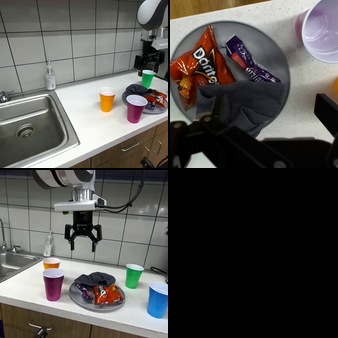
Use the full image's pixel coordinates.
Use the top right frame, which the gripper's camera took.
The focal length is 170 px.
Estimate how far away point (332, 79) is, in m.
0.36
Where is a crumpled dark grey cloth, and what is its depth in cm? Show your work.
Position in the image: (245, 100)
Opposite edges: (196, 106), (281, 110)
Span in the image = √((281 - 196)² + (110 - 106)²) = 85 px
Real span ≈ 16.6 cm
Depth = focal length · real span / span in the image = 170 · 16.6 / 85 = 33.2 cm
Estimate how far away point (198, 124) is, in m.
0.11
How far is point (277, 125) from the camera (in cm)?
41.0
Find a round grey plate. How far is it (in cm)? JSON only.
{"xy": [273, 53], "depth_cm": 34.4}
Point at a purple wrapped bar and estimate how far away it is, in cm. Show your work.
Position in the image: (247, 58)
Opposite edges: (227, 41), (267, 81)
Span in the image = √((267 - 227)² + (81 - 41)²) = 57 px
Real span ≈ 11.2 cm
Depth = focal length · real span / span in the image = 170 · 11.2 / 57 = 33.4 cm
